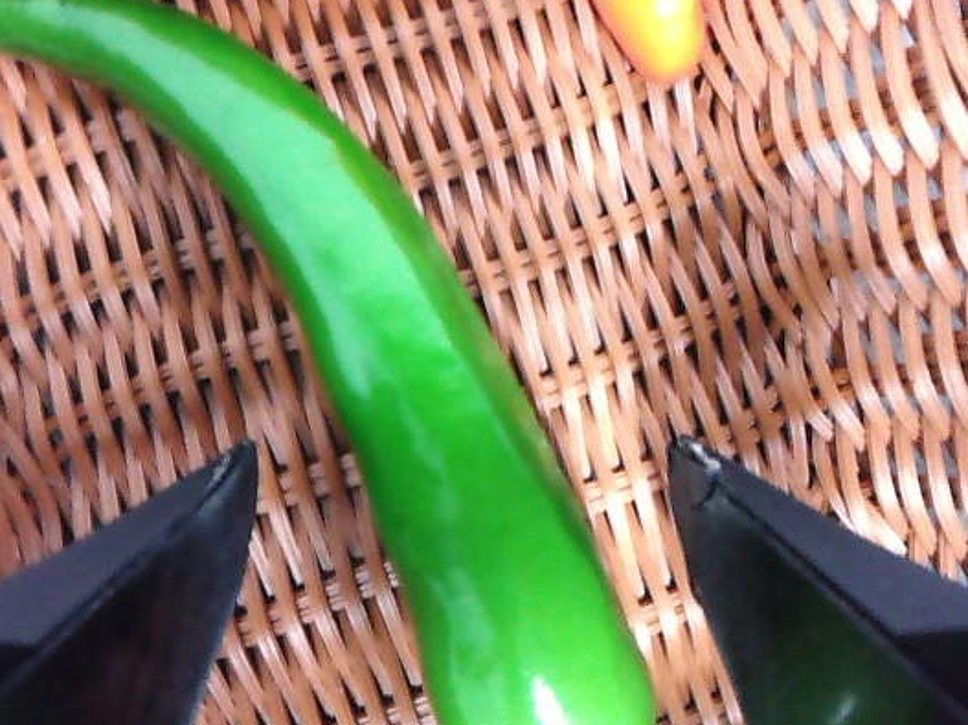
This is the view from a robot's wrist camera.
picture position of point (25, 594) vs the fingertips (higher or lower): lower
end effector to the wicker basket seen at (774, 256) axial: 31 mm
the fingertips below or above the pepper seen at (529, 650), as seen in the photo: above
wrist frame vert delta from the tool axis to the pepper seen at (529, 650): 14 mm down
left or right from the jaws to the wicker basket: right
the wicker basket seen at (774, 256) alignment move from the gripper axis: 56 mm right; 25 mm up
